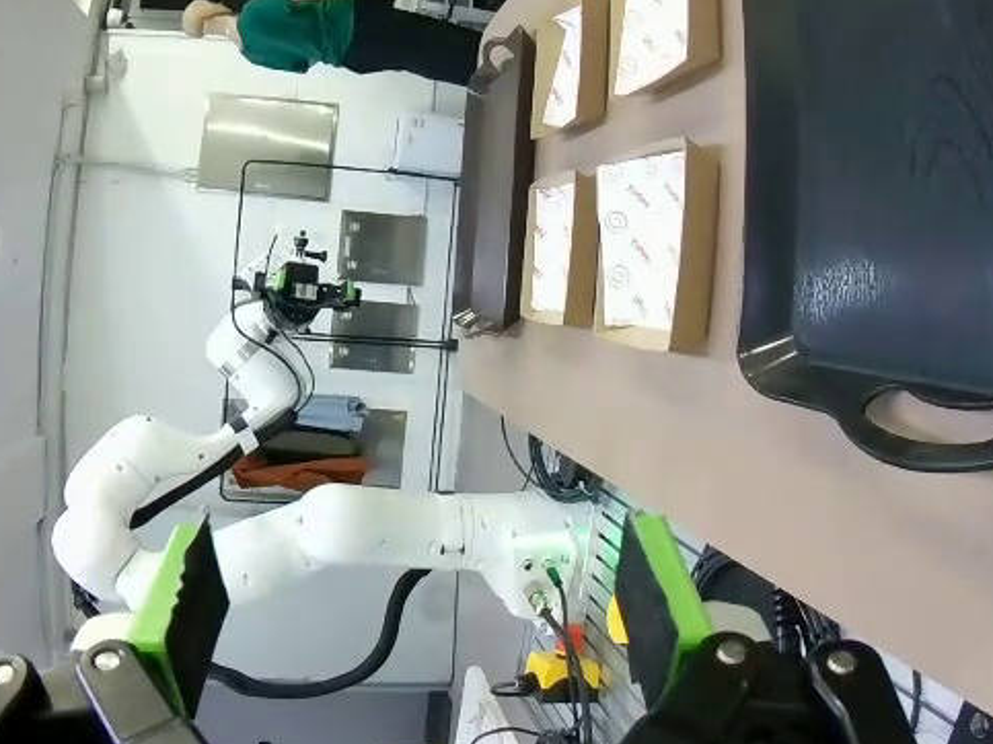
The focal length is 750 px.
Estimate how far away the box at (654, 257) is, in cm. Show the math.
Real size ≈ 14.7 cm
Endpoints: (652, 350), (658, 142)
Apparent size = sqrt((658 - 652)^2 + (350 - 142)^2) = 208 px
Depth = focal length * real size / apparent size = 750 * 14.7 / 208 = 53.0 cm
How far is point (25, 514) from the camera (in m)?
3.431
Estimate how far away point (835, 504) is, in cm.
32.6
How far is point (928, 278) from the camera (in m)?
0.272
